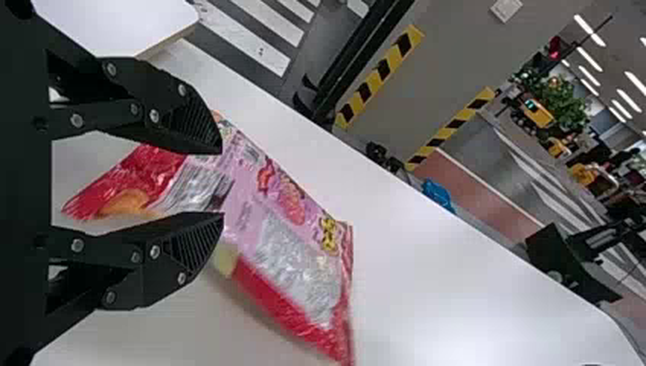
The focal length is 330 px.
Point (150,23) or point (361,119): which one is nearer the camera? point (150,23)
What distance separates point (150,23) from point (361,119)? 1.98 m
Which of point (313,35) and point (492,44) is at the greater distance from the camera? point (313,35)
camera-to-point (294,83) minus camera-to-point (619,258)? -3.13 m
